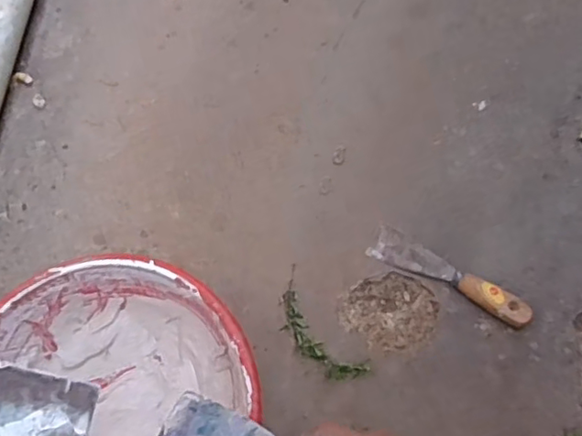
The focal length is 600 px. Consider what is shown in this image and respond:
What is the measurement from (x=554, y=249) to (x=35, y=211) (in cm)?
54.4

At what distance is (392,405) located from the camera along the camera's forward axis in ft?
1.900

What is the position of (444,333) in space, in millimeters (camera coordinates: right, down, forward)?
(152, 115, 594)

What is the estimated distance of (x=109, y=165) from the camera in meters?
0.660

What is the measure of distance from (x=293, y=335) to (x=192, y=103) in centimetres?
28.3

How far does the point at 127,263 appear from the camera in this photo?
529mm

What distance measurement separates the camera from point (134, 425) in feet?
1.875

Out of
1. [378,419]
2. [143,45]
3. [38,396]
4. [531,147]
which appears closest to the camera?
[38,396]

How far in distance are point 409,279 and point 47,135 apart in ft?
1.393

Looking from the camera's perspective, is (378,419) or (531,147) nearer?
(378,419)

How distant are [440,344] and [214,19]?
0.451 meters

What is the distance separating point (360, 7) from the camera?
27.94 inches

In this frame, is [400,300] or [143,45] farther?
[143,45]

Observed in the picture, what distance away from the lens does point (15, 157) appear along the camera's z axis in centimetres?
66.0

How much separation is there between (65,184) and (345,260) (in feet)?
1.026

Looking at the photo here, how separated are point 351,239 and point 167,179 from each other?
0.688ft

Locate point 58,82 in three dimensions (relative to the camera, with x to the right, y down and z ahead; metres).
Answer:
(-0.266, -0.154, 0.687)

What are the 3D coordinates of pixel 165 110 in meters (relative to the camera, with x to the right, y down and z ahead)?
(-0.141, -0.121, 0.677)

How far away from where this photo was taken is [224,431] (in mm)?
447

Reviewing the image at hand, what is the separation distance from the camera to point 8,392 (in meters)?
0.389

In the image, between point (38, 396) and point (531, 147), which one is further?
point (531, 147)

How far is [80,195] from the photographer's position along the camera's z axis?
2.136ft

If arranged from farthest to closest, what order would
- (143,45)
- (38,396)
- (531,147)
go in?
(143,45) → (531,147) → (38,396)
